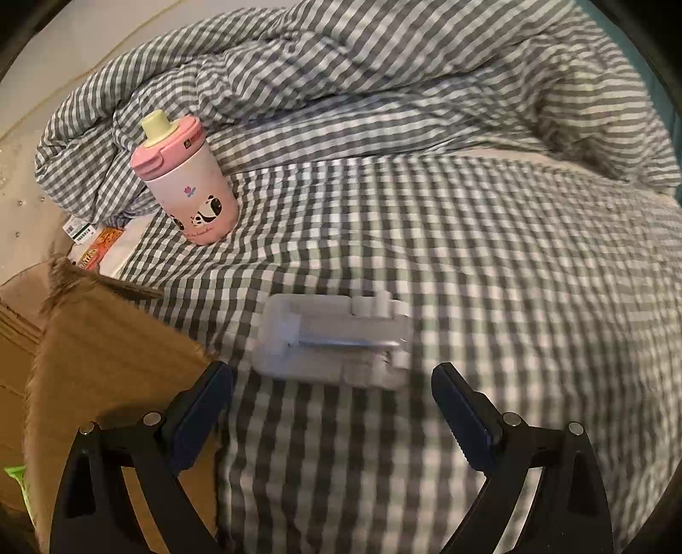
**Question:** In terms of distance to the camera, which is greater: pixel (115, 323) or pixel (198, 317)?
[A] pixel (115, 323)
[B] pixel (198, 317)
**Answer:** [B]

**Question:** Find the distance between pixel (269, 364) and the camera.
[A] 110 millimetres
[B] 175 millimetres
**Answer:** [B]

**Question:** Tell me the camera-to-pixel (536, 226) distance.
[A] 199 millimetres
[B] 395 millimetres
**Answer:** [A]

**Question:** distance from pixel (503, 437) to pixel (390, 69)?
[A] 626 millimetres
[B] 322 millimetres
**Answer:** [B]

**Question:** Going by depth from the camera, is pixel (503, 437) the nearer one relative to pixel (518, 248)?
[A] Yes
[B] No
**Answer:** [A]

